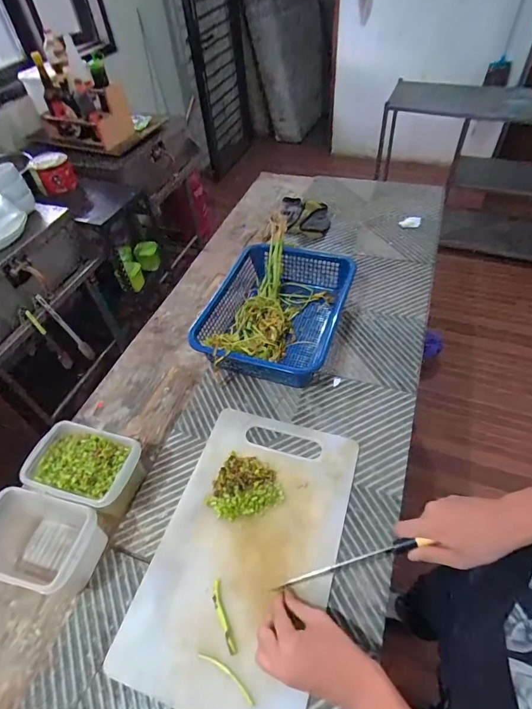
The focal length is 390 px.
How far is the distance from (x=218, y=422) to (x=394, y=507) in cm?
31.6

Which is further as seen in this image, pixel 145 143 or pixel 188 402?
pixel 145 143

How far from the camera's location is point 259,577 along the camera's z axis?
21.34 inches

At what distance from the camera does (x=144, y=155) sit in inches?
67.33

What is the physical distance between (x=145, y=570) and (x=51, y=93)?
1697mm

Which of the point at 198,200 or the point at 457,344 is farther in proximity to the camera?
the point at 198,200

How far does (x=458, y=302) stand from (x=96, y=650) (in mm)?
2241

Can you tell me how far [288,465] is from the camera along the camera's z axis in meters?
0.638

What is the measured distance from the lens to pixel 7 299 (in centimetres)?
121.8

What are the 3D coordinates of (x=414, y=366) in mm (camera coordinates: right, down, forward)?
(287, 24, 755)

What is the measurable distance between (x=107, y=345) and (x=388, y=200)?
1.313 metres

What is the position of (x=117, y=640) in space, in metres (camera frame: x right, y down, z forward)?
(-0.192, 0.368, 0.504)

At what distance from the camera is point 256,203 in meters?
1.152

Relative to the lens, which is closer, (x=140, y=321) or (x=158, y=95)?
(x=140, y=321)

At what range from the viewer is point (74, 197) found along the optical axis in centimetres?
148.8

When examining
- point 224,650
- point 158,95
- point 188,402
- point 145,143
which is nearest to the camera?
point 224,650

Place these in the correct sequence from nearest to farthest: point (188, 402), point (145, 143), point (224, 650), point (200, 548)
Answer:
point (224, 650), point (200, 548), point (188, 402), point (145, 143)

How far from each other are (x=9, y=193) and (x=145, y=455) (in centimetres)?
106.4

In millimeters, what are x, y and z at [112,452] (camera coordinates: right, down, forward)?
(-228, 146, 583)

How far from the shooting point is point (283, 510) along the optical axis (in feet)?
1.957

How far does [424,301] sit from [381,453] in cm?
39.5

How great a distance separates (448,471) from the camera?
1.567 metres

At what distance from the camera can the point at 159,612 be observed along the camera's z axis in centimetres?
51.9
